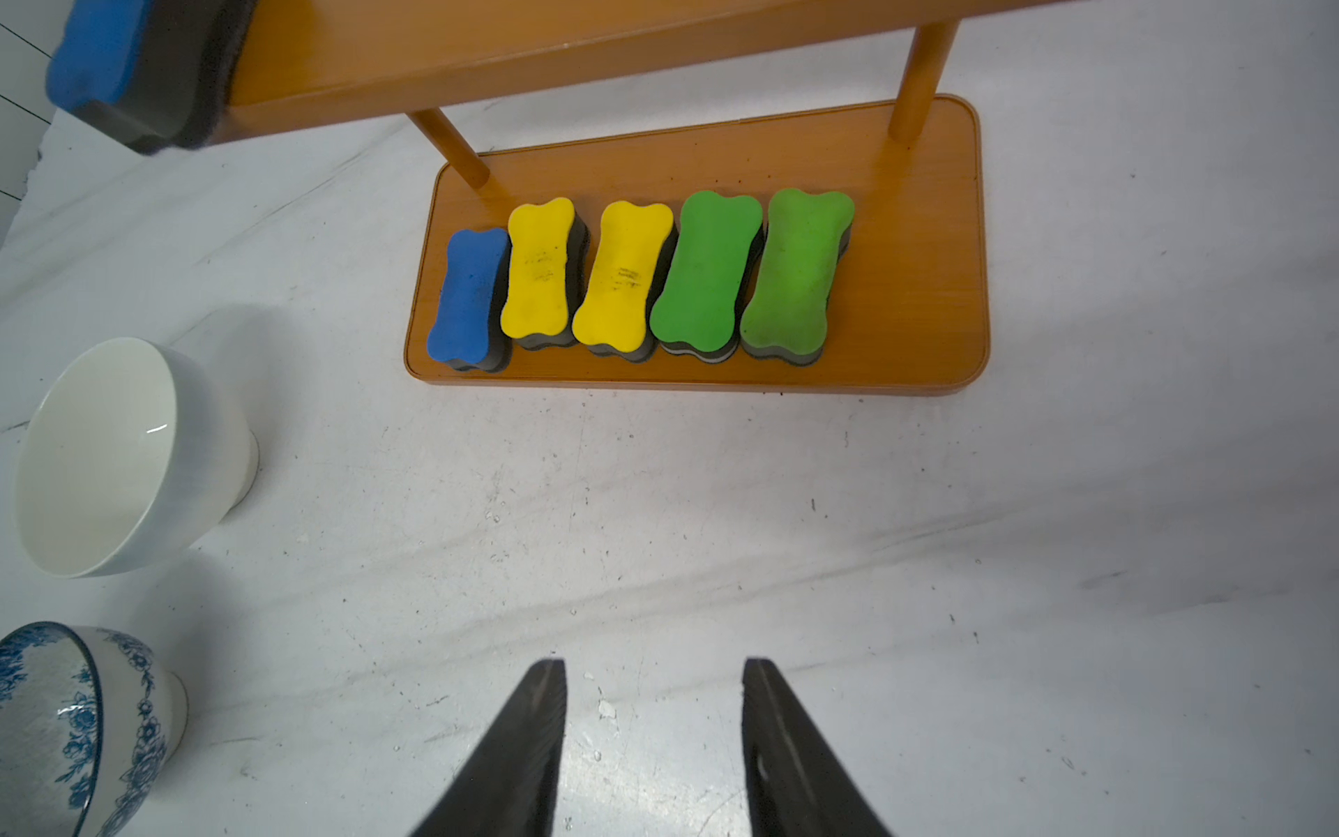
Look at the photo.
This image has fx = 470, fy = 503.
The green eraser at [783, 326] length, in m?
approximately 0.069 metres
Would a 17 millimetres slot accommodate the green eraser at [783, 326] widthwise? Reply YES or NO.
NO
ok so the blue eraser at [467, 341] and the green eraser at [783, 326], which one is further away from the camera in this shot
the blue eraser
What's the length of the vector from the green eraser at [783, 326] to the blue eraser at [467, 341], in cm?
approximately 15.8 centimetres
